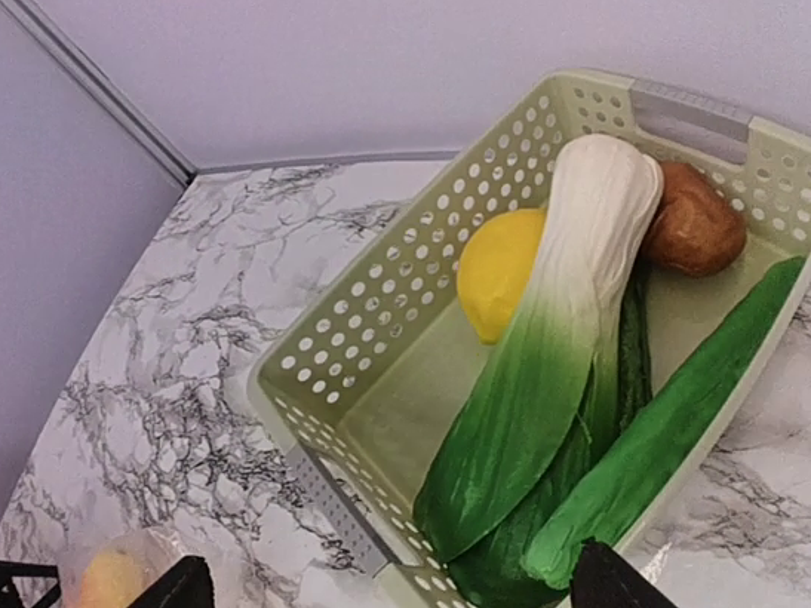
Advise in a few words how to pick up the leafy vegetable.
Grip it gently around the white stalk.
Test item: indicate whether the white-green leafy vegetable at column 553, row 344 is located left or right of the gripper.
Looks like right.
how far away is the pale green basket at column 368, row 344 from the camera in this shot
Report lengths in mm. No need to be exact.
Estimated at 323 millimeters.
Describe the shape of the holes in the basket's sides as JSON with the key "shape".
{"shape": "round"}
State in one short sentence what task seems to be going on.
Produce items seem to be getting sorted into or out of a basket.
